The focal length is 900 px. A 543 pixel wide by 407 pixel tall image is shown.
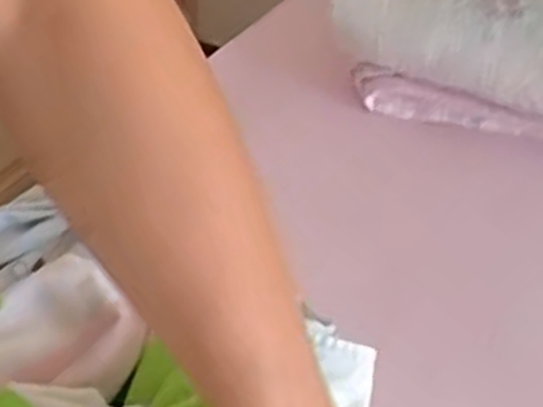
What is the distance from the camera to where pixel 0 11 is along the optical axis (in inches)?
11.87

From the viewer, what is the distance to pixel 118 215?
329mm

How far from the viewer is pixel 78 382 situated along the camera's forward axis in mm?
524

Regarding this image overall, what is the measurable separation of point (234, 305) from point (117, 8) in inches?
4.35

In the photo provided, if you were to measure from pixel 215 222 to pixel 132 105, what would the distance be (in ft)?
0.164

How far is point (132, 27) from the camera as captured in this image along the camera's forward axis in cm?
31.0

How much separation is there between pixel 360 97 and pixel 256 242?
0.547 m

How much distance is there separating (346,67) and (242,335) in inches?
22.93

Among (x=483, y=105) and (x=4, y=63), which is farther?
(x=483, y=105)

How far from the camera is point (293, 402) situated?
0.333 metres

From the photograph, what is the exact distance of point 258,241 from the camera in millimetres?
330

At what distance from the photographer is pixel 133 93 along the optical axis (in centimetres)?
31.6

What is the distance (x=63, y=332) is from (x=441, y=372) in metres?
0.274

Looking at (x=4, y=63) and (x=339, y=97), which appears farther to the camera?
(x=339, y=97)

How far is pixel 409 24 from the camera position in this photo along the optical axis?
0.814 meters

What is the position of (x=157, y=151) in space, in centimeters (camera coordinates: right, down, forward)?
(-4.0, -1.8, 32.2)

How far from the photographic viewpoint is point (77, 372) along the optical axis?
541 mm

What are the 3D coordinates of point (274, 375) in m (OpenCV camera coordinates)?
(0.002, 0.062, 0.329)

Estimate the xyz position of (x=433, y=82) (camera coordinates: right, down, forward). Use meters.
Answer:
(0.148, -0.110, 0.815)
